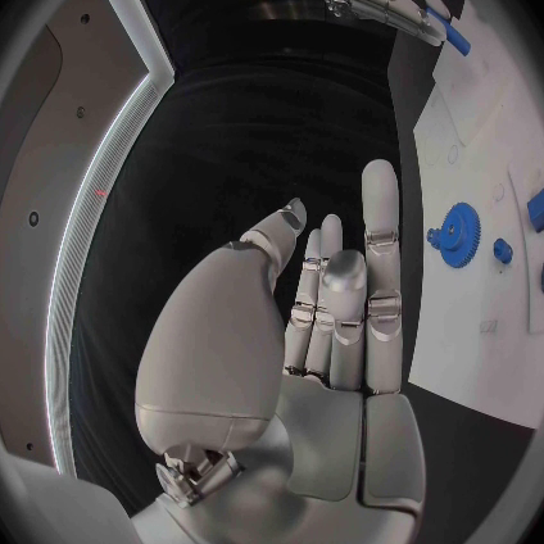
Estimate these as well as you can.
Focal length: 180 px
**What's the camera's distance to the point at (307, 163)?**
It's roughly 25.0 in from the lens.

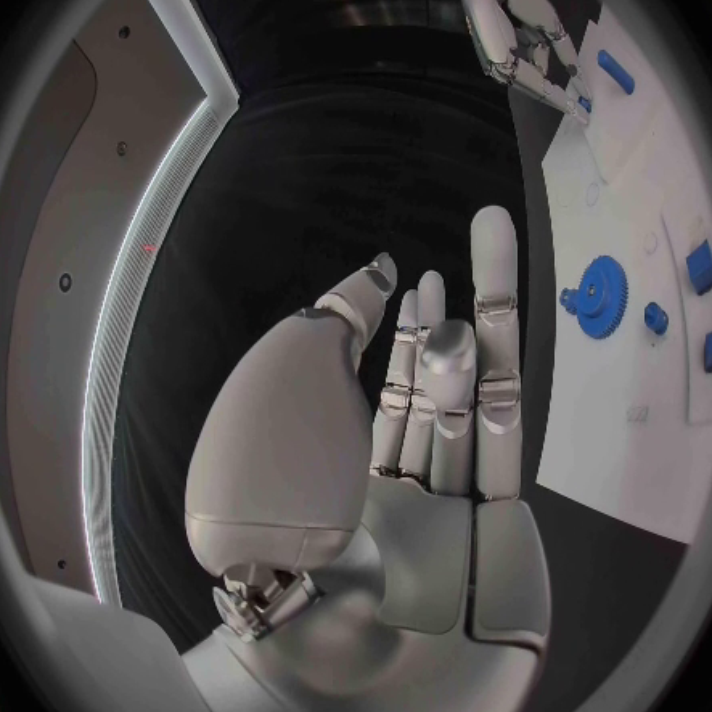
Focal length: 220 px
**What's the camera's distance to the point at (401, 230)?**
It's roughly 23.8 in from the lens.

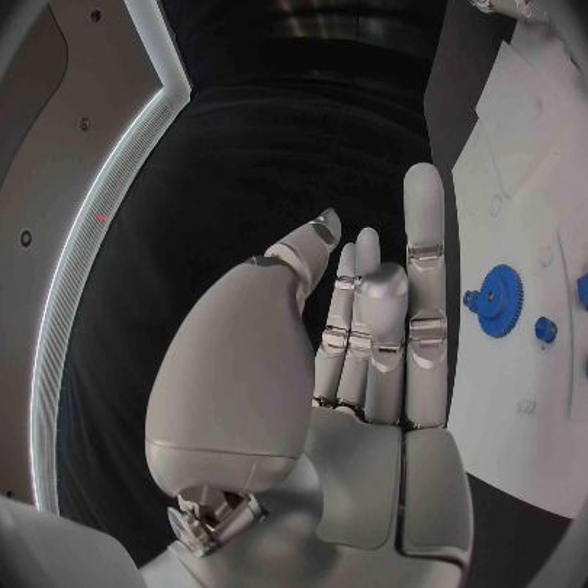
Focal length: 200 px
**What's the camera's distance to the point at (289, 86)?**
It's roughly 36.8 in from the lens.

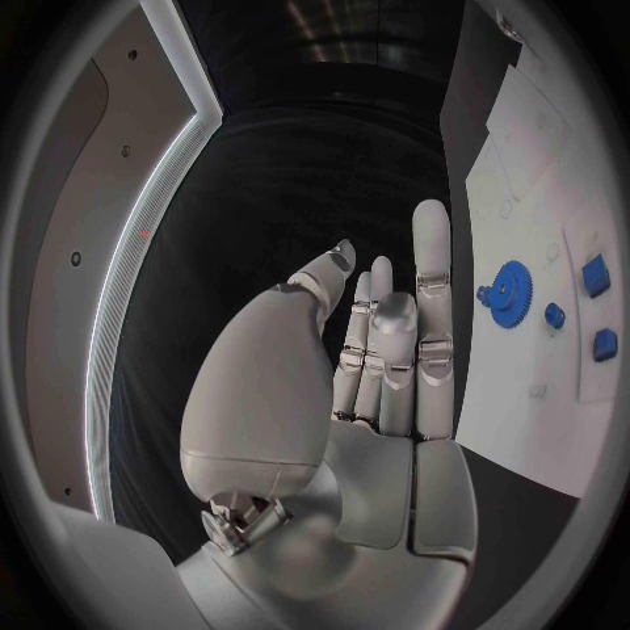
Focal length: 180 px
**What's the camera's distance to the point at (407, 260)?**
It's roughly 22.3 in from the lens.

